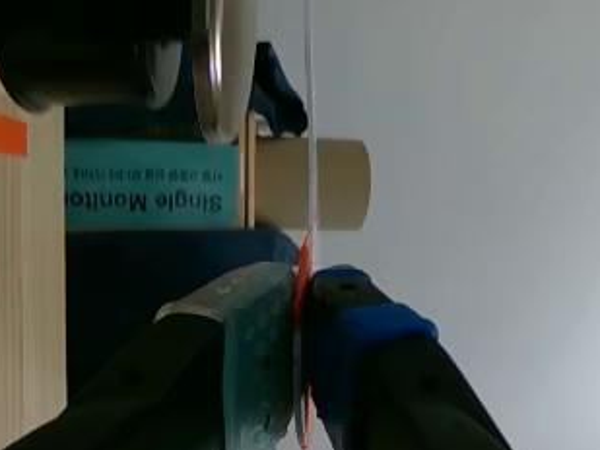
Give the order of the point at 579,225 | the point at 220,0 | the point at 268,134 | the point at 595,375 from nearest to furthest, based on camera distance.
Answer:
the point at 220,0, the point at 268,134, the point at 579,225, the point at 595,375

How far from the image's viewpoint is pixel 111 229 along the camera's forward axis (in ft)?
1.869

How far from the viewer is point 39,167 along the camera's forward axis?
1.530 feet

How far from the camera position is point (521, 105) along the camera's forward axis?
104.5cm

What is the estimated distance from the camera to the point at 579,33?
0.956 m

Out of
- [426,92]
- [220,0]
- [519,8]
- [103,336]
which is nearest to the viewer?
[220,0]

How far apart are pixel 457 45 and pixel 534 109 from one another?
0.155 m

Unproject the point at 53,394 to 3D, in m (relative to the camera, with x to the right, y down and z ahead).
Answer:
(-0.154, 0.107, 0.488)

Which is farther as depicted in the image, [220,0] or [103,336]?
[103,336]

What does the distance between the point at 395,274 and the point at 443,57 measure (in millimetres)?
452

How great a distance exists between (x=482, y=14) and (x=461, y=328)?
26.73 inches

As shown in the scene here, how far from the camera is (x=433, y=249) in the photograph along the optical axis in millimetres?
1273

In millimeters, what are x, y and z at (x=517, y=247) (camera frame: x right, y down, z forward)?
(366, 38, 1253)

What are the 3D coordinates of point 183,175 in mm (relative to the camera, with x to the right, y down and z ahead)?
(-86, -36, 583)

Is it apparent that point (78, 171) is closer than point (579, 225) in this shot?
Yes

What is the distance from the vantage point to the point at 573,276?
1.298m

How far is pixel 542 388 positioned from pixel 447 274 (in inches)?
17.90

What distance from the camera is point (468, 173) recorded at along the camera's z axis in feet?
3.746

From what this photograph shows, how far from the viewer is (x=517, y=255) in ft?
4.167

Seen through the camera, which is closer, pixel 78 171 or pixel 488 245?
pixel 78 171

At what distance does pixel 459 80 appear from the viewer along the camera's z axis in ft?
3.361

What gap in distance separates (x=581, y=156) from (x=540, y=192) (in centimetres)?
9.0

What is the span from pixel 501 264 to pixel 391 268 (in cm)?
19.2
